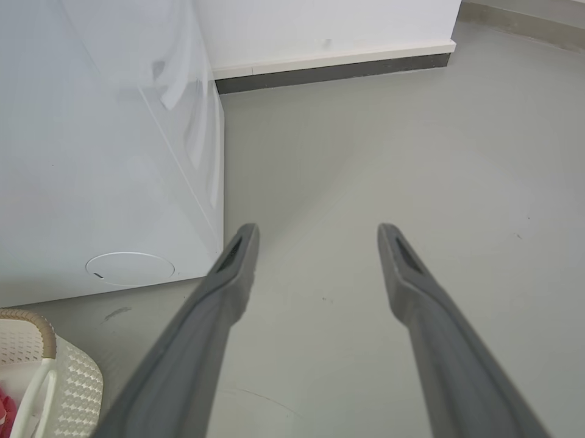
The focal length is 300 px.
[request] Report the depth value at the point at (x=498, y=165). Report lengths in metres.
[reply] 0.632 metres.
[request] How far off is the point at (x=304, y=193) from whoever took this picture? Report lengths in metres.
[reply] 0.643 metres.
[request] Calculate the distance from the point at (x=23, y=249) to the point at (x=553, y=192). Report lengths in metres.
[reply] 0.899 metres.
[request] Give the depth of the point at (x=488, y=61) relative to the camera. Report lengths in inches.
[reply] 35.1 inches.
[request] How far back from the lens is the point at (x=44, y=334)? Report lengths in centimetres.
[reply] 34.0 centimetres.
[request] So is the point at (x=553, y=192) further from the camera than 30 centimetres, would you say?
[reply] Yes.
